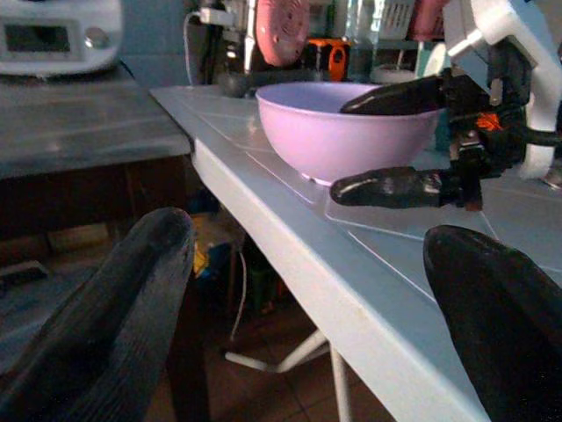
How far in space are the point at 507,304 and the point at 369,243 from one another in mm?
150

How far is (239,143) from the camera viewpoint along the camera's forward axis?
0.374 meters

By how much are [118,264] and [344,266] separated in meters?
0.146

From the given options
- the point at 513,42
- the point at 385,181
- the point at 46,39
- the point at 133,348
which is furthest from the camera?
the point at 46,39

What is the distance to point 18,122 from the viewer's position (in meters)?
0.392

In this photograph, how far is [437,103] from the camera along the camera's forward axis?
0.236 metres

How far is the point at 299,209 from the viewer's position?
253mm

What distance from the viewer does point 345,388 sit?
0.620 m

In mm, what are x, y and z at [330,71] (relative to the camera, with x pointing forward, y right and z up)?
(689, 88, 272)

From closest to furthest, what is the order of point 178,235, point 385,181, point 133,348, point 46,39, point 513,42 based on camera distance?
1. point 133,348
2. point 178,235
3. point 513,42
4. point 385,181
5. point 46,39

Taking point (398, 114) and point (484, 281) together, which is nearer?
point (484, 281)

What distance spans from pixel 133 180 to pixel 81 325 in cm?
34.7

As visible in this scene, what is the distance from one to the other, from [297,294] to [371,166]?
101 millimetres

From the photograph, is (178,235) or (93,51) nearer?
(178,235)

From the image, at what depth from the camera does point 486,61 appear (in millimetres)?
161

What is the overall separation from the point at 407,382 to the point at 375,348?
21mm

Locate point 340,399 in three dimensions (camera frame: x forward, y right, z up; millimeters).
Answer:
(626, 97, -334)

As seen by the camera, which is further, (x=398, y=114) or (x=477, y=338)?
(x=398, y=114)

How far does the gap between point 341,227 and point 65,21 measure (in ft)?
2.181

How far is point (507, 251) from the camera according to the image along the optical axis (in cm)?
7.8

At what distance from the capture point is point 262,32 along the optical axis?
2.055 ft

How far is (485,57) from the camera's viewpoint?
6.27 inches

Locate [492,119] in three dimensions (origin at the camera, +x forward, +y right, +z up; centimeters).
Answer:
(17.8, 10.5, 4.7)
